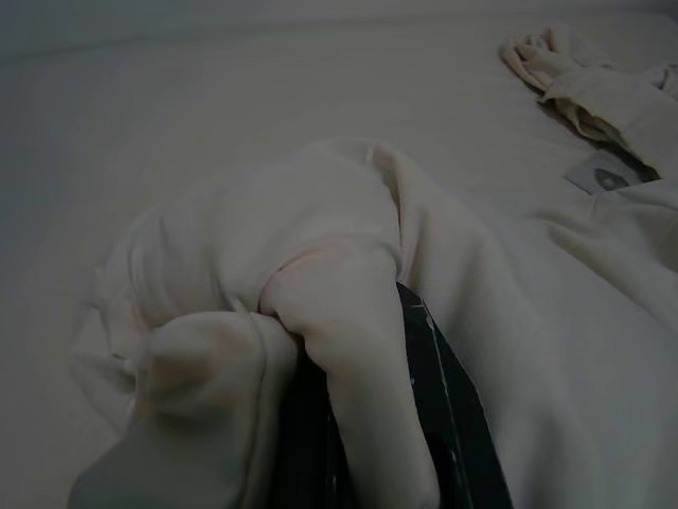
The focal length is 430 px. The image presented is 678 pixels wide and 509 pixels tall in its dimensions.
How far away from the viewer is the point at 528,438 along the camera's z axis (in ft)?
0.25

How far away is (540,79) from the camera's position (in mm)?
728

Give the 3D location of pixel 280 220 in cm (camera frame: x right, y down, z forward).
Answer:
(-1.4, -0.7, 9.6)

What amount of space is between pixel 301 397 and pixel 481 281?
5.6cm

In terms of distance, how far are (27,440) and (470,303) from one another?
40.0 cm

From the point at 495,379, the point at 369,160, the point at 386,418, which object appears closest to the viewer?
the point at 386,418

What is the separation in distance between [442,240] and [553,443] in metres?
0.05

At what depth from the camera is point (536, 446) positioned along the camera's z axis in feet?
0.25

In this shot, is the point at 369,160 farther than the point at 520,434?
Yes

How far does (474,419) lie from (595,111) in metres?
0.71

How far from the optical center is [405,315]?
0.08 metres

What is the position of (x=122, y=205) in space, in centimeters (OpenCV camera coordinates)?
(-26.7, -5.6, 51.2)

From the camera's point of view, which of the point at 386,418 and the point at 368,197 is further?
the point at 368,197

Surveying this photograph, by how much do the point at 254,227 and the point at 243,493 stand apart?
5.4 cm

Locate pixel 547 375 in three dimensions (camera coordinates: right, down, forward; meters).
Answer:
(0.039, 0.024, 0.084)

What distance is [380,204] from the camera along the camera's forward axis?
0.11 metres

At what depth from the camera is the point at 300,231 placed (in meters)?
0.09

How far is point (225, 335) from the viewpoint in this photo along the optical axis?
0.223ft

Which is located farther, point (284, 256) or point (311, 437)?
point (284, 256)

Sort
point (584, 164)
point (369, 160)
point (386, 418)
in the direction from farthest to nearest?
point (584, 164), point (369, 160), point (386, 418)

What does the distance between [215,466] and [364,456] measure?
0.074ft

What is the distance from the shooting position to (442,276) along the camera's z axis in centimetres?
10.8

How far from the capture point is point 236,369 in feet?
0.22
